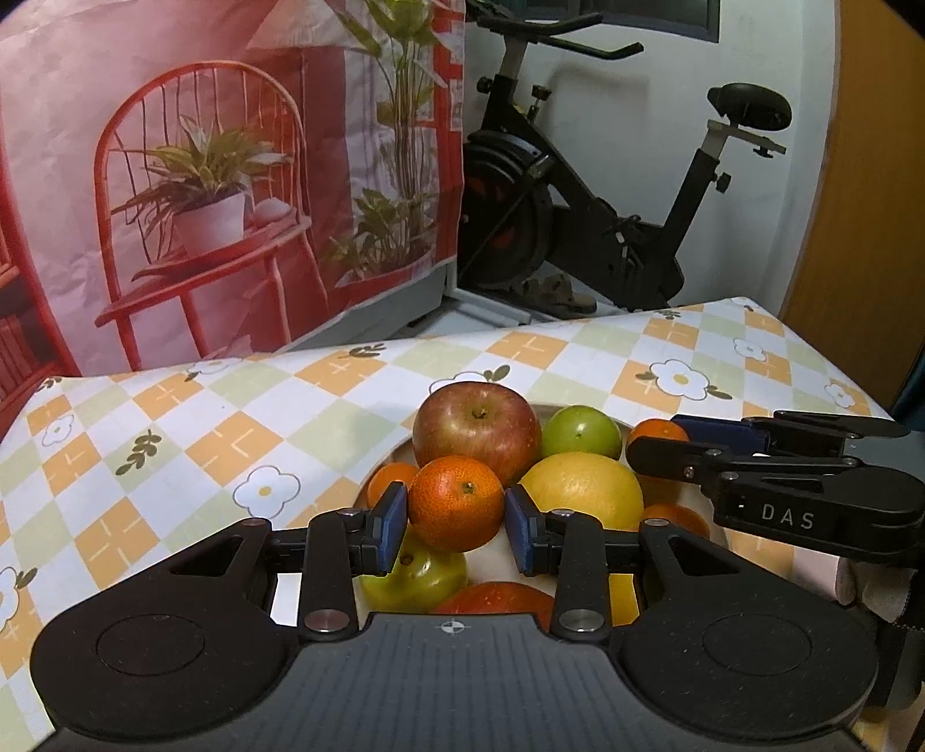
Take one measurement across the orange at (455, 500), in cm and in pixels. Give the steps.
Physical size ~ 3.4 cm
Endpoints: (451, 550), (460, 456)
Size in pixels = sqrt((460 - 451)**2 + (550 - 456)**2) = 94 px
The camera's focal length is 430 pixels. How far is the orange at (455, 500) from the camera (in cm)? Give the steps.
Distance from the camera = focal length * physical size / size in pixels = 430 * 3.4 / 94 = 15.6 cm
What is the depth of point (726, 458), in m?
0.15
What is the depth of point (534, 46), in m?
1.07
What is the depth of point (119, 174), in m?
0.44
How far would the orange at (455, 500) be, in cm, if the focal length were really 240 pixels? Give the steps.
Distance from the camera = focal length * physical size / size in pixels = 240 * 3.4 / 94 = 8.7 cm
